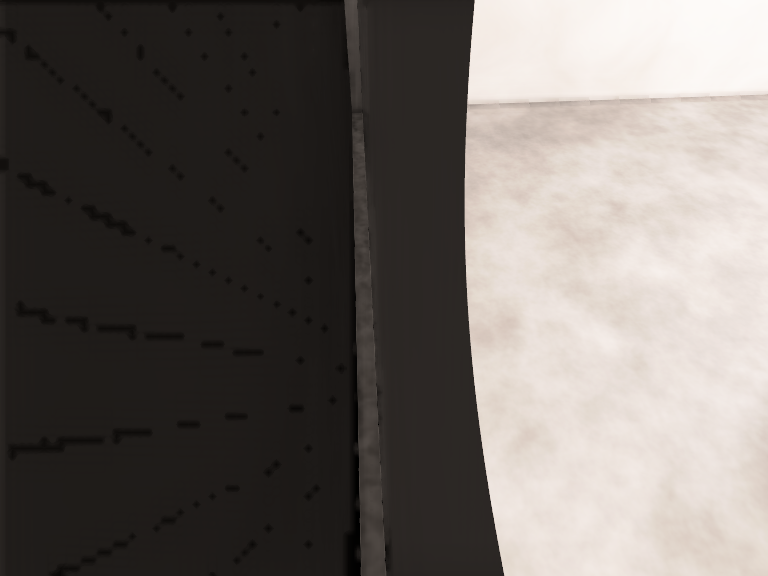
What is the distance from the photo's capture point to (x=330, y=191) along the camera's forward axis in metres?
0.628

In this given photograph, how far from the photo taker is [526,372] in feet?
4.117

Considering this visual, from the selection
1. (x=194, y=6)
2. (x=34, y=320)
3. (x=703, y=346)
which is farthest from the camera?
(x=703, y=346)

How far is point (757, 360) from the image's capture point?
1278 mm

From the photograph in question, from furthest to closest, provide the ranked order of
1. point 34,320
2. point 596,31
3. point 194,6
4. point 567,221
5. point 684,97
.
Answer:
point 684,97, point 596,31, point 567,221, point 194,6, point 34,320

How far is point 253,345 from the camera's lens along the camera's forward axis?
0.604ft

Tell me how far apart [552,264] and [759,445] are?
0.788 metres

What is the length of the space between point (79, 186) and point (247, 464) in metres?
0.131

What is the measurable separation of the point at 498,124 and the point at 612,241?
94.0 centimetres

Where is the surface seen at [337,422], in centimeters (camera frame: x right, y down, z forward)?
(-6.5, 18.9, 55.9)

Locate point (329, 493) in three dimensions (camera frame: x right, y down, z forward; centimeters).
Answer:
(-5.9, 22.4, 43.3)

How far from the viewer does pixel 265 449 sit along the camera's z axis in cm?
19.6

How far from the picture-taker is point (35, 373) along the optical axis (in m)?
0.065

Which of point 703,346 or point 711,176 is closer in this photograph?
point 703,346

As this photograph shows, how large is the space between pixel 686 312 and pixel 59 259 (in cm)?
173.4

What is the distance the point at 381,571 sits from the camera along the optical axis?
37.00 inches

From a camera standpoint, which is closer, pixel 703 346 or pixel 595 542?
pixel 595 542

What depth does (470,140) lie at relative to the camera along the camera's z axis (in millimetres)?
2066

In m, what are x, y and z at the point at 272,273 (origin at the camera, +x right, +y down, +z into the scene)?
(-0.064, -0.008, 0.227)

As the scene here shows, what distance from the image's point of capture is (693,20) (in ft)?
6.620

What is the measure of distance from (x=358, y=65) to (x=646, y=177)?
1.509m

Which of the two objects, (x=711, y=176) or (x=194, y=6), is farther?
(x=711, y=176)

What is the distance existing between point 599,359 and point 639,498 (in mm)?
403
